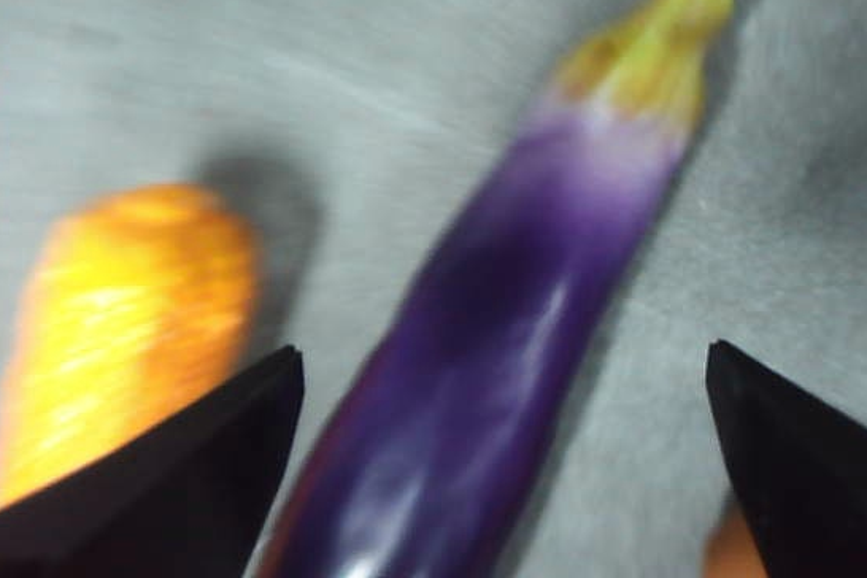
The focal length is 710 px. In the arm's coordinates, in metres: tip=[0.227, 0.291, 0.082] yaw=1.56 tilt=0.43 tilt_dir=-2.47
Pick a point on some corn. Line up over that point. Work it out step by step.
Corn: at (113, 308)
Where the gripper would land: (523, 353)
Gap right in the picture ≈ -0.093 m
Gap up in the picture ≈ 0.002 m
Picture right, in the arm's axes = (cos(yaw), sin(yaw)) = (cos(1.56), sin(1.56)) = (0.011, 1.000)
Picture up, in the arm's axes = (-sin(yaw), cos(yaw)) = (-1.000, 0.011)
Move = gap right × picture right + gap up × picture up = -0.093 × (0.011, 1.000) + 0.002 × (-1.000, 0.011) = (-0.003, -0.093) m
Target = tip + move = (0.227, 0.291) + (-0.003, -0.093) = (0.224, 0.198) m
Length of the move = √((-0.003)² + (-0.093)²) = 0.093 m
Lined up to begin with (within 0.02 m)? 0.093 ≥ 0.02, so no
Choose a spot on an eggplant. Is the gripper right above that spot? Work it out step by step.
Eggplant: at (493, 356)
Where the gripper would land: (523, 353)
Gap right in the picture ≈ -0.006 m
Gap up in the picture ≈ -0.001 m
Picture right, in the arm's axes = (cos(yaw), sin(yaw)) = (cos(1.56), sin(1.56)) = (0.011, 1.000)
Picture up, in the arm's axes = (-sin(yaw), cos(yaw)) = (-1.000, 0.011)
Move = gap right × picture right + gap up × picture up = -0.006 × (0.011, 1.000) + (-0.001) × (-1.000, 0.011) = (0.001, -0.006) m
Target = tip + move = (0.227, 0.291) + (0.001, -0.006) = (0.228, 0.285) m
Length of the move = √(0.001² + (-0.006)²) = 0.006 m
Lined up (within 0.02 m)? 0.006 < 0.02, so yes
